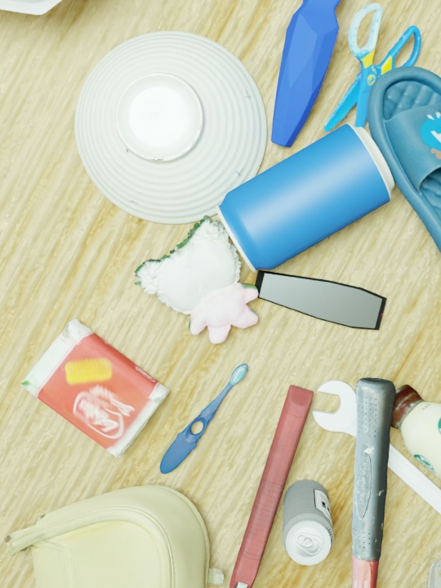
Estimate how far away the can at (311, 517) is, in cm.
67.3
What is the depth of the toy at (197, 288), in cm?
68.9
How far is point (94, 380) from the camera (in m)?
0.675
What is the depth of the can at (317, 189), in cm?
66.5
